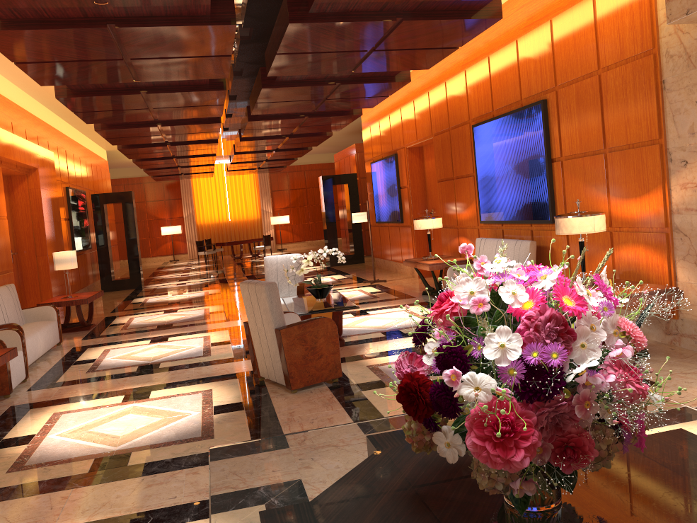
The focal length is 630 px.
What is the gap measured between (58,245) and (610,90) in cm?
1004

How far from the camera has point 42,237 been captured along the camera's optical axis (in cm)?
1105

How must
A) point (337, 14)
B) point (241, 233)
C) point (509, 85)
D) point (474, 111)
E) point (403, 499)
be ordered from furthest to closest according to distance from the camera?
point (241, 233) → point (474, 111) → point (509, 85) → point (337, 14) → point (403, 499)

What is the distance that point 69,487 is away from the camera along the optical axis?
12.6ft

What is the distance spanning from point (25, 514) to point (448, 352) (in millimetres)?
3185

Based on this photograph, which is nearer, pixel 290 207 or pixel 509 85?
pixel 509 85

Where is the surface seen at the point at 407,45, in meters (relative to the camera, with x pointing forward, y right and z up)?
(6.93, 0.66, 2.42)

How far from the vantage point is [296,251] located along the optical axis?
84.4 feet

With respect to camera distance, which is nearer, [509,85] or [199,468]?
[199,468]

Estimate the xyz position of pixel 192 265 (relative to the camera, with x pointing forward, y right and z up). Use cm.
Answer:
(2337, -579, -13)

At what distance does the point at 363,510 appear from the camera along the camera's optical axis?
1.63 m

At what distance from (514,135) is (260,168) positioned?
15901mm

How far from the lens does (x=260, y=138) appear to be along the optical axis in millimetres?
14266

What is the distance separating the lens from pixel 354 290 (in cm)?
1176

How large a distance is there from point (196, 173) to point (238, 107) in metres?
8.10

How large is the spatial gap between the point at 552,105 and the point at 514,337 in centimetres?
649

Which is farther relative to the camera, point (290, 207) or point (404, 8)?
point (290, 207)

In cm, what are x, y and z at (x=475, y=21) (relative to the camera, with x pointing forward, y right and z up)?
(623, 128, 242)

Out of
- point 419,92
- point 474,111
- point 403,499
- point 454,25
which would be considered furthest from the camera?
point 419,92

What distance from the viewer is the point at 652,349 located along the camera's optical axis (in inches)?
225

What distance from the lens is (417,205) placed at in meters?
12.6

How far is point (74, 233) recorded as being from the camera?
45.7 feet

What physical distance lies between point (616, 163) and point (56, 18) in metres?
5.33
